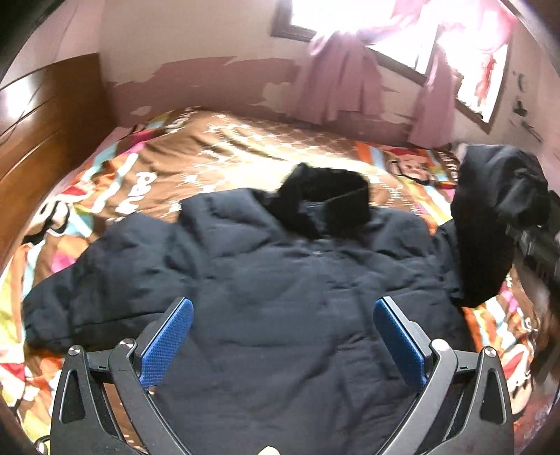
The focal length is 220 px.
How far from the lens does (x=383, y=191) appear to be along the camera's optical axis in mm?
500

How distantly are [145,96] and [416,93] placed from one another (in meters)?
1.432

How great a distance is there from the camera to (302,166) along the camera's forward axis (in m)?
0.380

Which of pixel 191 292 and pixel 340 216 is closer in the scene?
pixel 191 292

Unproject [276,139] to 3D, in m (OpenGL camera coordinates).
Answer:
(-0.016, 0.340, -0.708)

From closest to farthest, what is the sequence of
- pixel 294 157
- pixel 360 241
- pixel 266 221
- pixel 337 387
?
pixel 337 387, pixel 266 221, pixel 360 241, pixel 294 157

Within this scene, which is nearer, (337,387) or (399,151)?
(337,387)

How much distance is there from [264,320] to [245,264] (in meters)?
0.082

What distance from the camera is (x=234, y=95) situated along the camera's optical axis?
0.829 meters

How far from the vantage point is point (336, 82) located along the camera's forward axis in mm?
741

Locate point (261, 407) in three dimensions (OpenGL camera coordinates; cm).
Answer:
(-2.1, -17.8, -17.0)

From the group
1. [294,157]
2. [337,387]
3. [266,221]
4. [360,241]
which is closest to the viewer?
[337,387]

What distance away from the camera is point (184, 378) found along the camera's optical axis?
17.0cm

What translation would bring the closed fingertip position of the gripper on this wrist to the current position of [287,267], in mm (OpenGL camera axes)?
(10, -11, -181)

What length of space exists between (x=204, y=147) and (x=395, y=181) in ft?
1.823

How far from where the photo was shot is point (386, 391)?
21.0cm

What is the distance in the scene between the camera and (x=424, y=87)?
799 millimetres

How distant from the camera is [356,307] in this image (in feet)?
1.011

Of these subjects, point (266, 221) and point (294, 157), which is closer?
point (266, 221)

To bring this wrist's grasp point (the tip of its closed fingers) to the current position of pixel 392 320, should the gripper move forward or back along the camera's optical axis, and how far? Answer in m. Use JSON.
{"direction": "back", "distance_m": 0.045}

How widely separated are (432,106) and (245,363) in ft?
4.612

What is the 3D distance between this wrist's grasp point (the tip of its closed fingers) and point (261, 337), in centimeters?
13.2

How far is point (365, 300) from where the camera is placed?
0.320 metres

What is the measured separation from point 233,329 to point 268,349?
0.047 m

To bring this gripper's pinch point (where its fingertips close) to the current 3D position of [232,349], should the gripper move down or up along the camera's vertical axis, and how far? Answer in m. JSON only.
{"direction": "down", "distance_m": 0.091}

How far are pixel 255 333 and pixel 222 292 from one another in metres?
0.065

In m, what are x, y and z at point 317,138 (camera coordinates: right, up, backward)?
(0.148, 0.391, -0.795)
